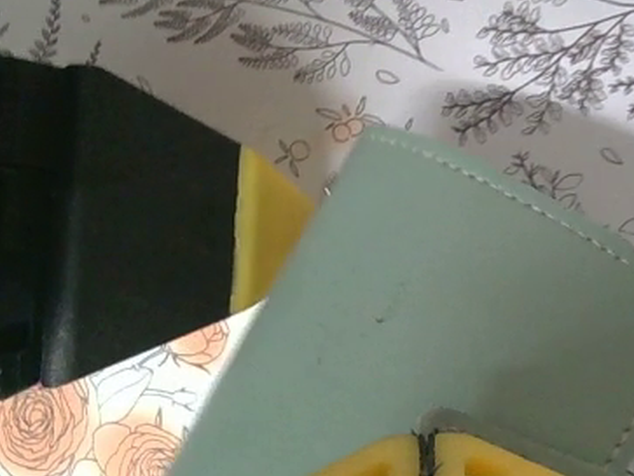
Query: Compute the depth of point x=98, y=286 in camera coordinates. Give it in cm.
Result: 13.3 centimeters.
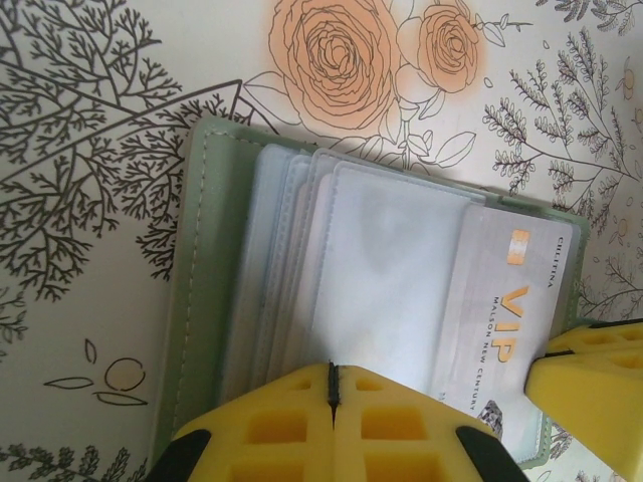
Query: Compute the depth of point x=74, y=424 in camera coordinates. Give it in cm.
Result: 7.7 centimeters.
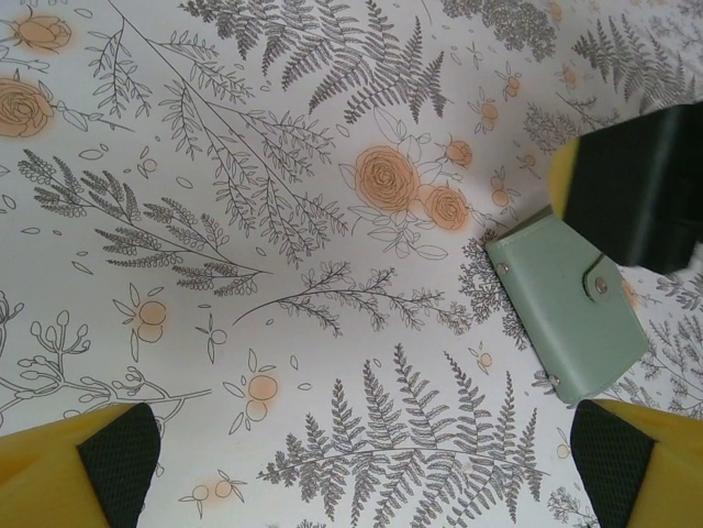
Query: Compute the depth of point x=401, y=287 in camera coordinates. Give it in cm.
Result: 23.1 centimeters.
